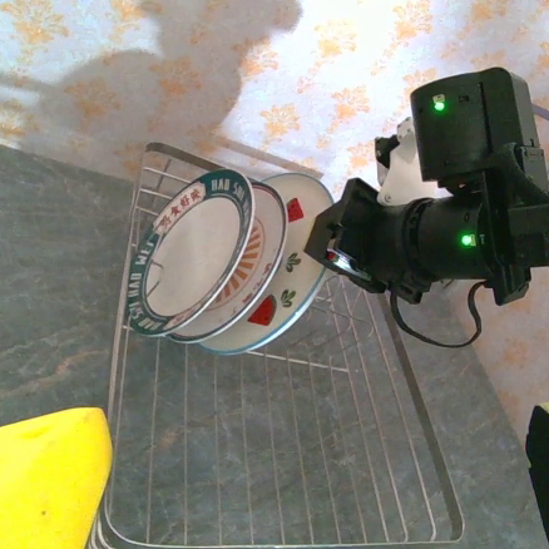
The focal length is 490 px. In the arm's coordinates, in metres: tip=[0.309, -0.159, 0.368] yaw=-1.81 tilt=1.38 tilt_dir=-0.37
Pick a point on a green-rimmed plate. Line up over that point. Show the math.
Green-rimmed plate: at (184, 261)
Where the gripper would land: below the image
Gap right in the image ≈ 0.020 m
Gap up in the image ≈ 0.319 m
Image right, in the arm's axes = (cos(yaw), sin(yaw)) = (cos(-1.81), sin(-1.81)) = (-0.237, -0.972)
Image up, in the arm's axes = (-sin(yaw), cos(yaw)) = (0.972, -0.237)
Move = gap right × image right + gap up × image up = 0.020 × (-0.237, -0.972) + 0.319 × (0.972, -0.237) = (0.305, -0.095) m
New position = tip + move = (0.309, -0.159) + (0.305, -0.095) = (0.614, -0.254) m
Length of the move = √(0.305² + (-0.095)²) = 0.319 m
Lined up to begin with (within 0.02 m)? 0.319 ≥ 0.02, so no
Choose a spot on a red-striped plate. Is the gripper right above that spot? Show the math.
Red-striped plate: at (251, 255)
Where the gripper would land: below the image
Gap right in the image ≈ 0.065 m
Gap up in the image ≈ 0.300 m
Image right, in the arm's axes = (cos(yaw), sin(yaw)) = (cos(-1.81), sin(-1.81)) = (-0.237, -0.972)
Image up, in the arm's axes = (-sin(yaw), cos(yaw)) = (0.972, -0.237)
Move = gap right × image right + gap up × image up = 0.065 × (-0.237, -0.972) + 0.300 × (0.972, -0.237) = (0.276, -0.134) m
New position = tip + move = (0.309, -0.159) + (0.276, -0.134) = (0.585, -0.293) m
Length of the move = √(0.276² + (-0.134)²) = 0.307 m
Lined up (within 0.02 m)? 0.307 ≥ 0.02, so no
